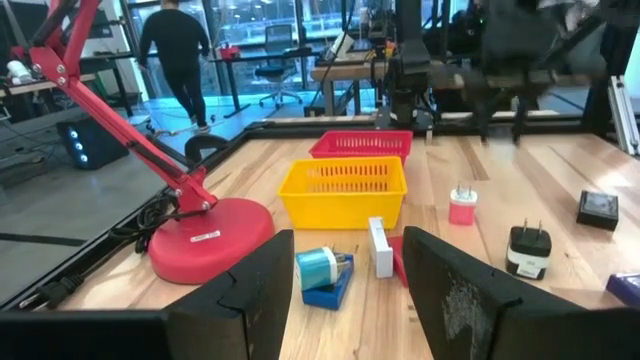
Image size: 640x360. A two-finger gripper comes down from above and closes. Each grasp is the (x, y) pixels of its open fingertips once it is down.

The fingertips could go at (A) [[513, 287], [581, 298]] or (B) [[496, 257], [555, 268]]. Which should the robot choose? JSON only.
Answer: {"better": "B", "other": "misses"}

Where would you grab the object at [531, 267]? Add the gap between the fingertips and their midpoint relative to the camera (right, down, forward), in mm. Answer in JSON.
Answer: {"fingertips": [[494, 254], [558, 268]], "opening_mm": 54, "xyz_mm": [198, 76, 313]}

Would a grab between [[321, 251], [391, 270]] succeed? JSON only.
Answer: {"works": false, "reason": "blocked"}

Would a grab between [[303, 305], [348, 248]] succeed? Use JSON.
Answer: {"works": true}

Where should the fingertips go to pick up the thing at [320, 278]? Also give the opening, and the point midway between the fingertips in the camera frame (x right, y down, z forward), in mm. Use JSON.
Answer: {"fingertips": [[289, 271], [364, 292]], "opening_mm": 79, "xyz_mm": [2, 93, 306]}

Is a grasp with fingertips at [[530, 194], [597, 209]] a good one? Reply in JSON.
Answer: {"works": false, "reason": "finger_hits_object"}

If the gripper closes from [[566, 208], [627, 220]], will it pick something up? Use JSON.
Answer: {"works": true}

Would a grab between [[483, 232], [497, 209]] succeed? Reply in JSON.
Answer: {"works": false, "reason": "misses"}

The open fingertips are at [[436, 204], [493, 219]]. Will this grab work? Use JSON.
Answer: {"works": true}

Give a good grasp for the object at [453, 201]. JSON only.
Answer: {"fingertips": [[439, 210], [484, 216]]}

